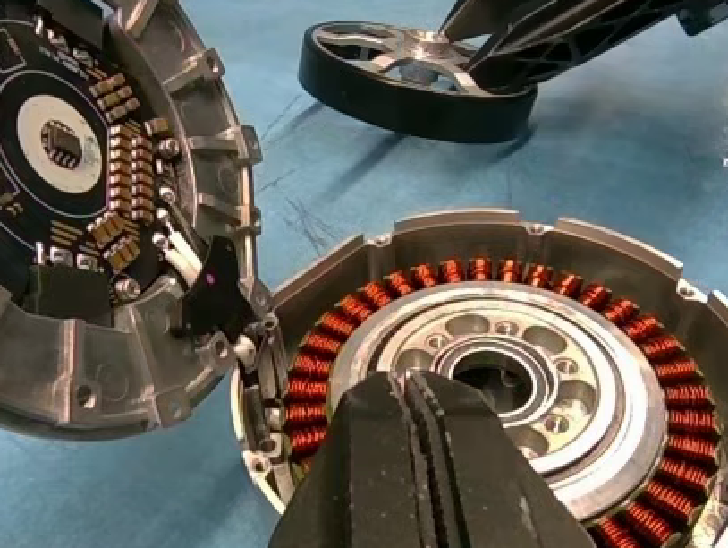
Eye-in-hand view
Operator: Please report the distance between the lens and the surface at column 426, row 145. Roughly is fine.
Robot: Estimated at 26 centimetres.
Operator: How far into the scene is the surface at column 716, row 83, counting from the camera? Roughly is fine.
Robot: 29 centimetres or so.
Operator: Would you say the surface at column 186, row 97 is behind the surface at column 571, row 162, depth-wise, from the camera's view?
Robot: no
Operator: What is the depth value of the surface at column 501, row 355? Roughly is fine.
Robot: Looks like 14 centimetres.
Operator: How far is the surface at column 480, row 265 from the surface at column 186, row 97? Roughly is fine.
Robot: Somewhere around 7 centimetres.
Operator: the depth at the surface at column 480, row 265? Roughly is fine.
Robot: The depth is 16 centimetres.
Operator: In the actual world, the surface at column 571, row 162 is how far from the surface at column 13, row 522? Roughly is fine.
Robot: ~20 centimetres
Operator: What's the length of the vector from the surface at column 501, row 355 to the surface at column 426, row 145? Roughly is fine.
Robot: Around 14 centimetres.
